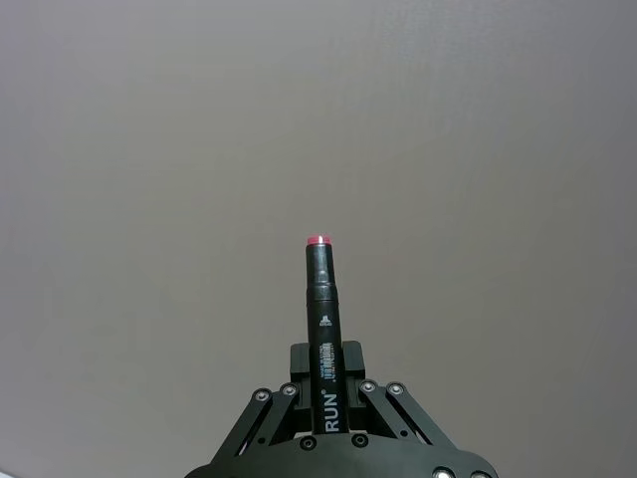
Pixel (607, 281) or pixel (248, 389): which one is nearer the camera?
pixel (607, 281)

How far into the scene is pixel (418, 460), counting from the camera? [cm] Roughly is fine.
10cm

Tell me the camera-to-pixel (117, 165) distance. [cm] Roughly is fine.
33cm

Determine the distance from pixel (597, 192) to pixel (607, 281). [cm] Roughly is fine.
6cm

